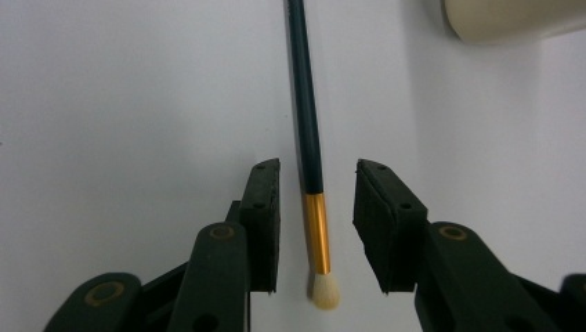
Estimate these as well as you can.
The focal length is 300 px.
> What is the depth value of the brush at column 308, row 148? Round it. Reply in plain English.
By my estimate, the brush at column 308, row 148 is 0.12 m from the camera.
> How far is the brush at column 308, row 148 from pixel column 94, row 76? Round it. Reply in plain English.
distance from the brush at column 308, row 148 to pixel column 94, row 76 is roughly 0.08 m
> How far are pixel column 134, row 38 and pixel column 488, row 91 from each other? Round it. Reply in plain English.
Between pixel column 134, row 38 and pixel column 488, row 91, the distance is 0.17 m.
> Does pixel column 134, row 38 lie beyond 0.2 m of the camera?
No.
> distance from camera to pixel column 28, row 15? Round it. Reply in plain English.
The camera is separated from pixel column 28, row 15 by 0.09 m.
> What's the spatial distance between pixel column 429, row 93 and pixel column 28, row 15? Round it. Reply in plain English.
Pixel column 429, row 93 and pixel column 28, row 15 are 0.16 m apart.
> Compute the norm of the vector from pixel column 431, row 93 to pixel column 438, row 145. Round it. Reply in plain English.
As the crow flies, pixel column 431, row 93 to pixel column 438, row 145 is 0.03 m.
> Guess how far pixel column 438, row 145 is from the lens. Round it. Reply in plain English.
Pixel column 438, row 145 sits 0.15 m from the camera.
